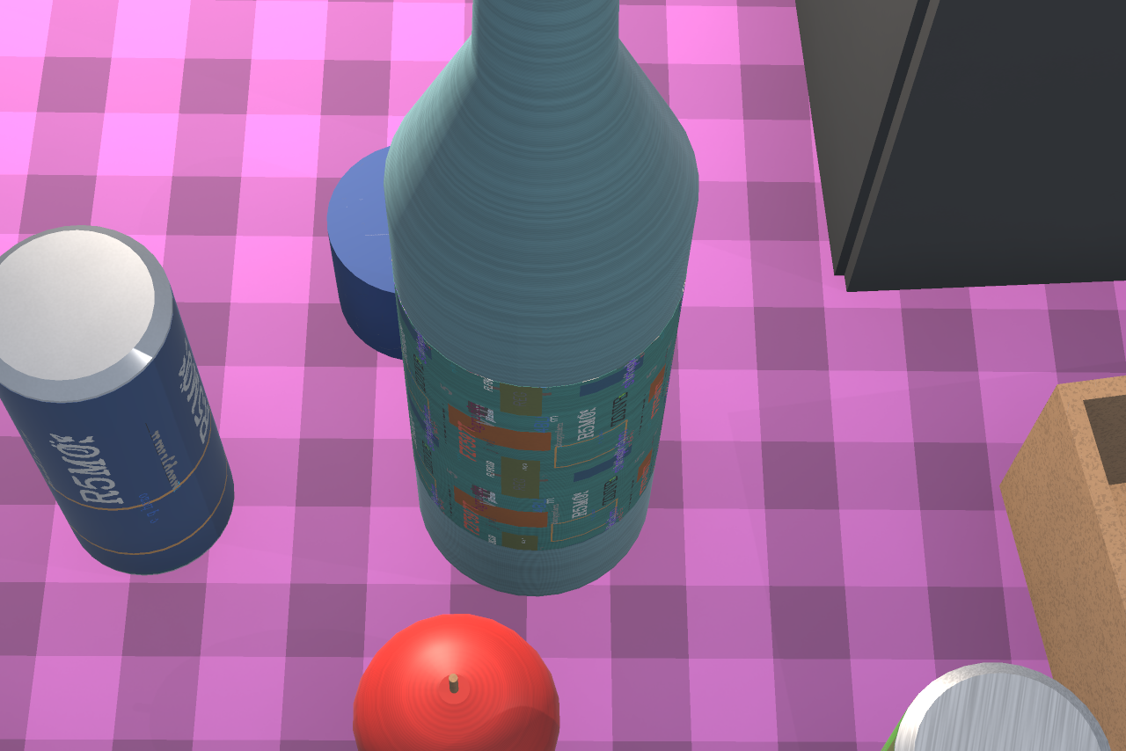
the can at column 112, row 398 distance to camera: 0.497 m
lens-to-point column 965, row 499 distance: 0.626 m
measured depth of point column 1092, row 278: 0.662 m
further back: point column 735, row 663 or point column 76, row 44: point column 76, row 44
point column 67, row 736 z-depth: 0.584 m
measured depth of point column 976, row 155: 0.587 m
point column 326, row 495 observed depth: 0.622 m
